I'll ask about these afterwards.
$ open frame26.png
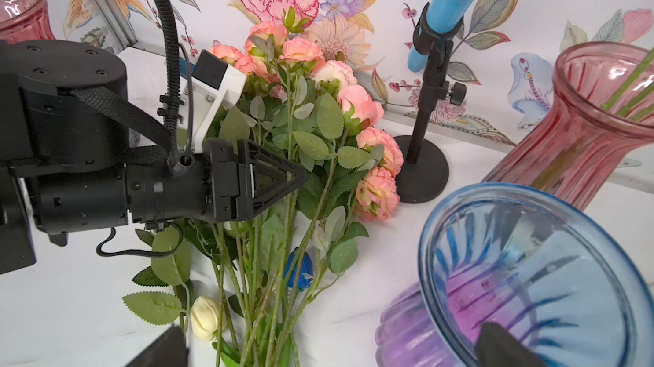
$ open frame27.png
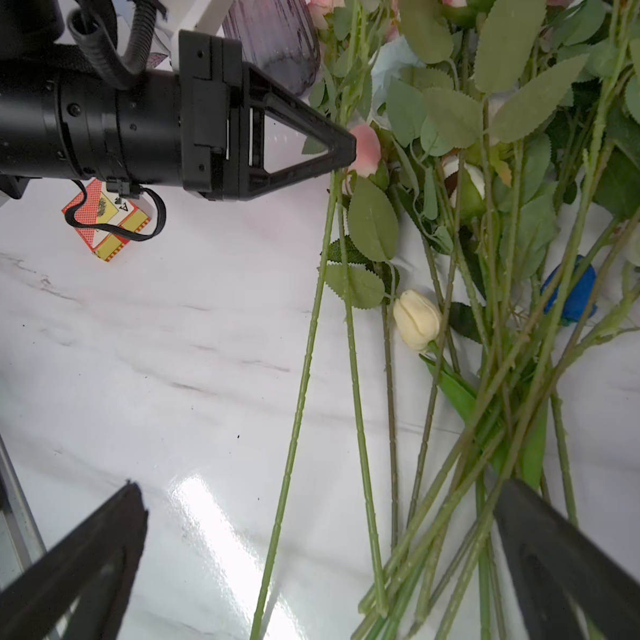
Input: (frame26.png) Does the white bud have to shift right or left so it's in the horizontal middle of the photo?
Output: right
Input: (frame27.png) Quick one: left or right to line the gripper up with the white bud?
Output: right
